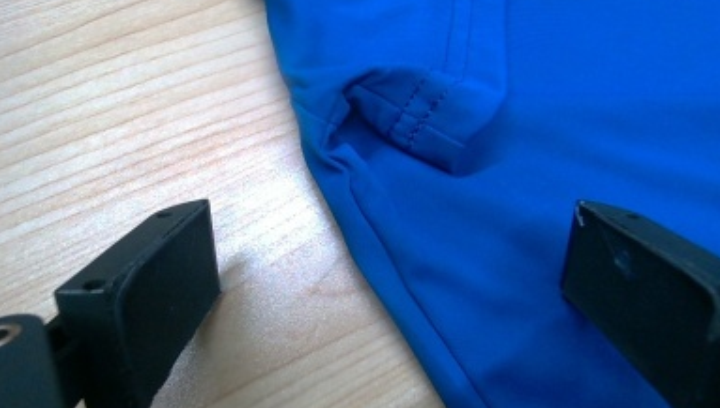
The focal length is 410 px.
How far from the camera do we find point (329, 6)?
136 mm

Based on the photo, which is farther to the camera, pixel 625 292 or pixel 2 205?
pixel 2 205

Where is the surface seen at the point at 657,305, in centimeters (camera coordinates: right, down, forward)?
(4.8, 1.6, 6.7)

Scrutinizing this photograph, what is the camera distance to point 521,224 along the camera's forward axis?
0.11 m

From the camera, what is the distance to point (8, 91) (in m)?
0.12

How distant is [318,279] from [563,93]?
97 millimetres

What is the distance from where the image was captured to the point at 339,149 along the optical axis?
0.11 m

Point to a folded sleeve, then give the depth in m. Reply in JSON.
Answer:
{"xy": [422, 113], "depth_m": 0.108}

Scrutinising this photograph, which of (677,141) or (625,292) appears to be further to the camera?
(677,141)

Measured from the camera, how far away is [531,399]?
0.293ft

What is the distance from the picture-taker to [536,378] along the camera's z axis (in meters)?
0.09

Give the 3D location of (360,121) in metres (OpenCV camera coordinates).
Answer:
(0.000, -0.023, 0.112)

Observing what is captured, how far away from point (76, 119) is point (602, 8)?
182 millimetres

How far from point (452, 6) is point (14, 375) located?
15.0 cm

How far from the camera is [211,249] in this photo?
0.09 m

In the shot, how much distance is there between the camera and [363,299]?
9.9cm

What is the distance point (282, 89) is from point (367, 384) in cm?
8.9

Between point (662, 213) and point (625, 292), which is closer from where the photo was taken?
point (625, 292)
